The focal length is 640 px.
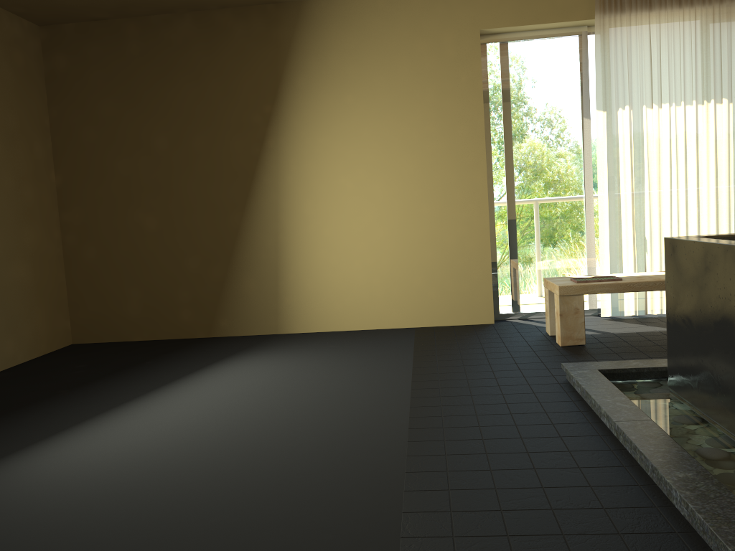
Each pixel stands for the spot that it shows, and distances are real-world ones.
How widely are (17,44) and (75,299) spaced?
2.08 metres

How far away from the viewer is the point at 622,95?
191 inches

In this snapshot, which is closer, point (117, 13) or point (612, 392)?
point (612, 392)

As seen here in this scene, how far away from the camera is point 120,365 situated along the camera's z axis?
4468mm

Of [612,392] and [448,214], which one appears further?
[448,214]

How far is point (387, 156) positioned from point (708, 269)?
300 cm

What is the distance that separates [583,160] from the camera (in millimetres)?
5111

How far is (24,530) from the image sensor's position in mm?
2052

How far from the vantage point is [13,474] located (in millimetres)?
2542

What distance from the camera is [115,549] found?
1.89 m

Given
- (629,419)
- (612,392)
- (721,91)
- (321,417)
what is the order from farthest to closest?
1. (721,91)
2. (321,417)
3. (612,392)
4. (629,419)

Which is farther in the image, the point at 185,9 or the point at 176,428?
the point at 185,9

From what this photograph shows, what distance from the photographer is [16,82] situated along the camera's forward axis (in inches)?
193

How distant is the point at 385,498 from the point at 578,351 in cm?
227

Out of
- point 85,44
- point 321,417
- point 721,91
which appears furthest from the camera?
point 85,44

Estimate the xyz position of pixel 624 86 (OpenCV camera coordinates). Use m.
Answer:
(1.95, -1.37, 4.84)

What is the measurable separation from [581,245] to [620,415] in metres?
2.85

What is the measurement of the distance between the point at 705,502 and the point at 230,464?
5.43 ft

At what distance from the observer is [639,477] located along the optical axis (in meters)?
2.14

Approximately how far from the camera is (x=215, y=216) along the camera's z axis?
5251 millimetres

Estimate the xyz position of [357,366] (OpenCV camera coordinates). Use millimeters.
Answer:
(-65, 630, 3989)

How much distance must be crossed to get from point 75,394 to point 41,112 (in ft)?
8.77

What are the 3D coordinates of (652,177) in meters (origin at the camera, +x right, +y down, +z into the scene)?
(2.18, -0.68, 4.88)
